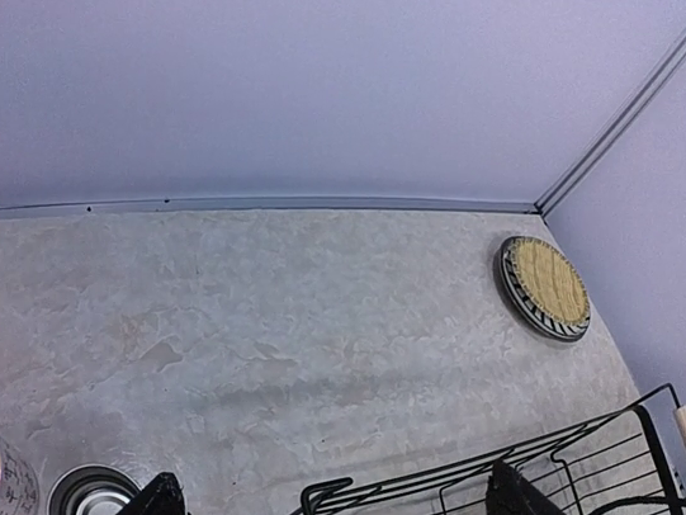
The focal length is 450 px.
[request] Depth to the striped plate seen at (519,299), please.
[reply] approximately 64.8 cm
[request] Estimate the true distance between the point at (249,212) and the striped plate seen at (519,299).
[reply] approximately 41.7 cm
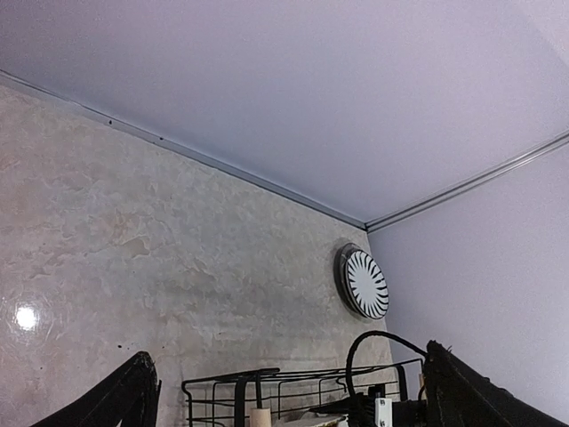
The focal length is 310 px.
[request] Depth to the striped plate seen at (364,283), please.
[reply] approximately 84.7 cm
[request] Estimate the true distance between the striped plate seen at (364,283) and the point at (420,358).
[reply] approximately 32.7 cm
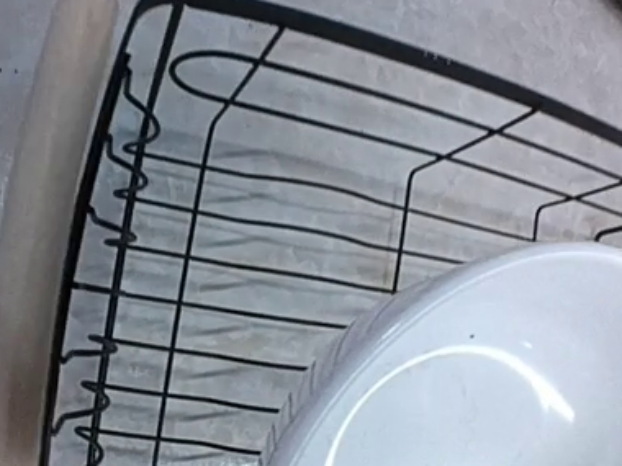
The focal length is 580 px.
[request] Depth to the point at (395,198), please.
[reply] approximately 39.7 cm
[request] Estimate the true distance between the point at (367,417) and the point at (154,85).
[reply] approximately 25.8 cm
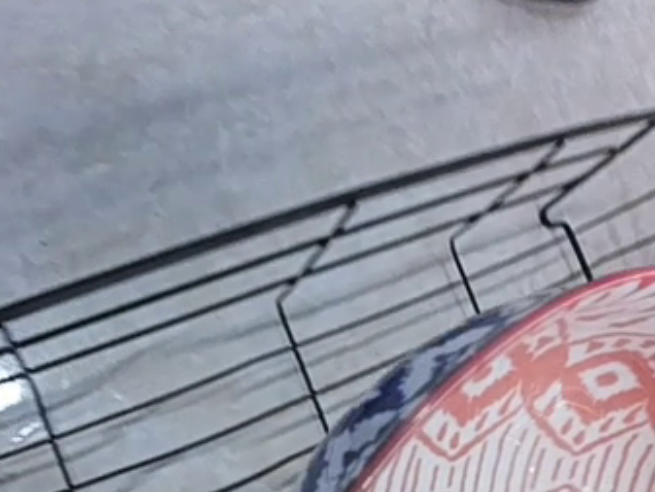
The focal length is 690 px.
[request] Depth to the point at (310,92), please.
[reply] approximately 43.2 cm
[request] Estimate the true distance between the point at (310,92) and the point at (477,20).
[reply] approximately 16.5 cm
